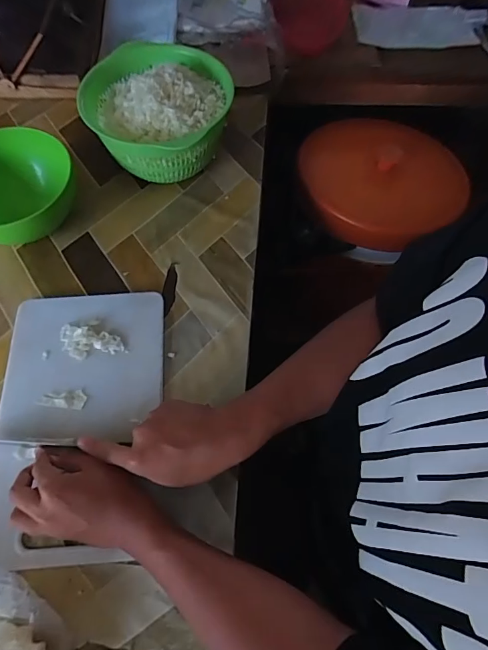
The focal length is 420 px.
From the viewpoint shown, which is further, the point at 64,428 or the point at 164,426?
the point at 64,428

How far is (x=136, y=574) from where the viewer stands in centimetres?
44.8

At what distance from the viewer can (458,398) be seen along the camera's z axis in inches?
11.21

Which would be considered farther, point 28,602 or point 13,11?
point 13,11

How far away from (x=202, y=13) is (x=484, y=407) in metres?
0.819

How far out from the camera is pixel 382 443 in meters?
0.370

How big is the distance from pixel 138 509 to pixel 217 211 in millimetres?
443

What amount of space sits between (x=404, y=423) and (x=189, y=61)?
0.638 meters

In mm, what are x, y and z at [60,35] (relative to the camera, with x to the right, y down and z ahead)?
(-328, -517, 750)

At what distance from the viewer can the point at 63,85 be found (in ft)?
2.485

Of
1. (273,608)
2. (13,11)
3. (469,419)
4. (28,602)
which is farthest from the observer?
(13,11)

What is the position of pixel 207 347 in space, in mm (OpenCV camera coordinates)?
(-49, 29, 562)

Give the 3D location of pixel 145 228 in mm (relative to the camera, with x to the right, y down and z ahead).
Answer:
(-154, -150, 657)

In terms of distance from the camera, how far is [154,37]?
87.6 cm

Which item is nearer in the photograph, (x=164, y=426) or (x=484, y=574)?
(x=484, y=574)

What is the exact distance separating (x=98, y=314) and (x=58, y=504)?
251 mm

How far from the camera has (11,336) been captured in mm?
558

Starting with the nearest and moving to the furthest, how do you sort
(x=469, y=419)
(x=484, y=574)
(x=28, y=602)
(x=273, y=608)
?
(x=484, y=574)
(x=469, y=419)
(x=273, y=608)
(x=28, y=602)

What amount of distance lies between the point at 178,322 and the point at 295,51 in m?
0.639

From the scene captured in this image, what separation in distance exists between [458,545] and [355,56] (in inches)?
34.72

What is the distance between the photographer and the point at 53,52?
71.1cm

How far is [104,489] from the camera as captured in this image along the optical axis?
1.420 ft

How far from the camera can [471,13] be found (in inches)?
34.29
